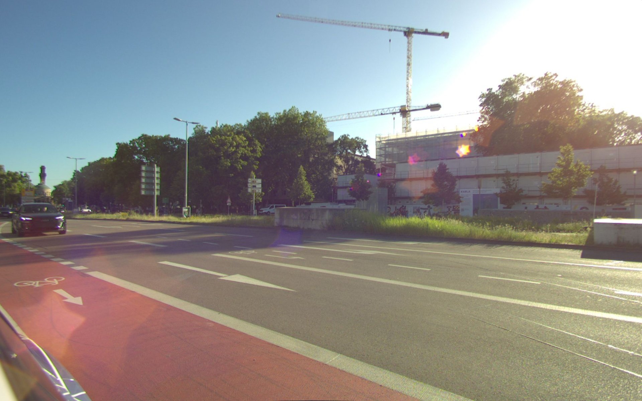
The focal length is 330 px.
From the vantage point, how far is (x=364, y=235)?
48.2ft

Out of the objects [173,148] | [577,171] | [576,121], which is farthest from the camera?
[173,148]

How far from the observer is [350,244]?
11.9 meters

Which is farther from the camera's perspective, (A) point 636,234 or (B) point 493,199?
(B) point 493,199

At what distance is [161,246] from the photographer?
12187 millimetres

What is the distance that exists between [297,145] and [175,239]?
214 ft

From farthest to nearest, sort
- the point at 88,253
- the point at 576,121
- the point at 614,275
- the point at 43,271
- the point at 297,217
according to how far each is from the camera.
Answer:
1. the point at 576,121
2. the point at 297,217
3. the point at 88,253
4. the point at 43,271
5. the point at 614,275

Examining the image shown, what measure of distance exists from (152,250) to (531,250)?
39.1 ft

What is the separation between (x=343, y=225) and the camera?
1623cm

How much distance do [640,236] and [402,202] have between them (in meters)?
44.4

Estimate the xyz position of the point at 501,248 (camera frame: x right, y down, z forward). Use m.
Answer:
(5.55, 1.44, 9.97)

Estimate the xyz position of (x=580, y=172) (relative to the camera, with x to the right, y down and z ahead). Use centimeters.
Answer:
(1880, -185, 2368)

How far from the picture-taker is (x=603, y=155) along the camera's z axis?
38239 millimetres

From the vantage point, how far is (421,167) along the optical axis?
51605 mm

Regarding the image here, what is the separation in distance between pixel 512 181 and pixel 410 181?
14823 mm

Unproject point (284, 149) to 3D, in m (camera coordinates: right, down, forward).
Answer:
(-7.06, -10.78, 74.59)

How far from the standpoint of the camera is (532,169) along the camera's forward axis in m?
42.5

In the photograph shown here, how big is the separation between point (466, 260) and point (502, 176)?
42.2 metres

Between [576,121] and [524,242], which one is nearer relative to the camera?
[524,242]

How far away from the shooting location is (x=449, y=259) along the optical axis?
8.27 meters

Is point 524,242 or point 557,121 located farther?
point 557,121

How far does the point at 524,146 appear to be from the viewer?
49.6 m

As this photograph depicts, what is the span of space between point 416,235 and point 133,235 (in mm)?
13971
